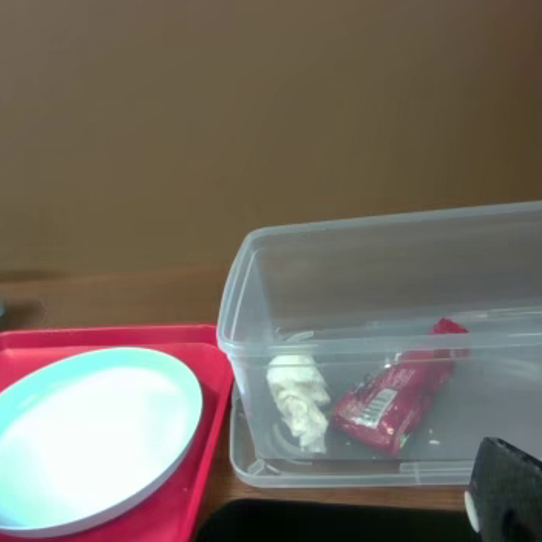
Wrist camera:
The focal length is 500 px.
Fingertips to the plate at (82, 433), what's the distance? 32.2 centimeters.
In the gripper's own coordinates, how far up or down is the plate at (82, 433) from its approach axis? Down 19.7 centimeters.
